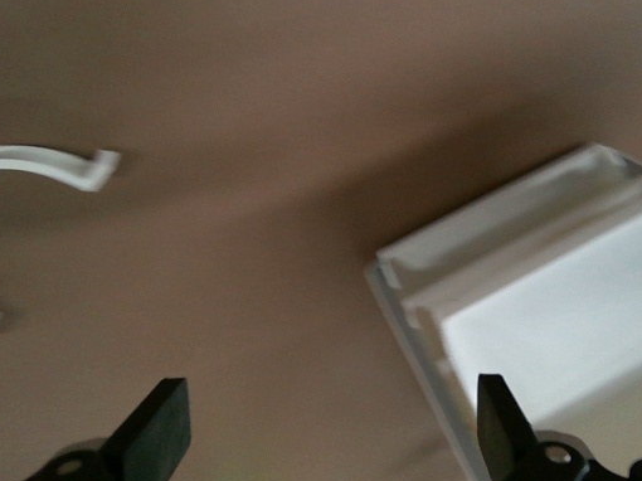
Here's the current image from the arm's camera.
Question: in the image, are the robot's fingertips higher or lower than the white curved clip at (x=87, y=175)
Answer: In the image, the robot's fingertips appear lower than the white curved clip at (x=87, y=175).

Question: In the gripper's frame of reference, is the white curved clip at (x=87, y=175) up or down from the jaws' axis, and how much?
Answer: You'd move 64 mm up.

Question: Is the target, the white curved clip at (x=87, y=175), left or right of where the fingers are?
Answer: I'd say left.

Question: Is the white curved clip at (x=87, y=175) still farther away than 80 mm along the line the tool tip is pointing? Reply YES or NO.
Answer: YES

